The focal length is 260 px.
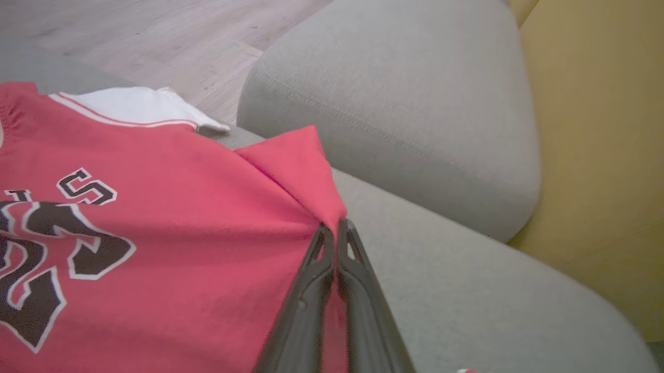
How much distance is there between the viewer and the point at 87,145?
23.5cm

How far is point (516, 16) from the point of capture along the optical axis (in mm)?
1093

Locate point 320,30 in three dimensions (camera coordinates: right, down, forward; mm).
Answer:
(-27, -401, 569)

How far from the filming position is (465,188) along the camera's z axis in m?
0.430

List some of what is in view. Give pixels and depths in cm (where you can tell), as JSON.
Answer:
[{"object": "yellow backrest", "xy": [597, 130], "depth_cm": 41.1}, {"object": "garment", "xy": [197, 217]}]

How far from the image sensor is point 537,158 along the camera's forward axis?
0.521 m

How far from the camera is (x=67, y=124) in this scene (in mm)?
236

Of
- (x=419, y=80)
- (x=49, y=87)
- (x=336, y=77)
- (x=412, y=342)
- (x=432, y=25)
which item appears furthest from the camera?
(x=432, y=25)

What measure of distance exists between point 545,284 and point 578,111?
0.381 meters

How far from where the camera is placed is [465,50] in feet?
2.301

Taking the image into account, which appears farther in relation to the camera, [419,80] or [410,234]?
[419,80]

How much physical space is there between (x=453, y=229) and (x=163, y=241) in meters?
0.311

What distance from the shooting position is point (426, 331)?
22.3 cm

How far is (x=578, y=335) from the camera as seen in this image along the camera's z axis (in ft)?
0.934

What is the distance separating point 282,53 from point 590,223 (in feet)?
1.936

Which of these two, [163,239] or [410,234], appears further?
[410,234]

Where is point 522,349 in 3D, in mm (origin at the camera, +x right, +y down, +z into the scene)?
(188, 140, 245)

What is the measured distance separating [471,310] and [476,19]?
3.767ft
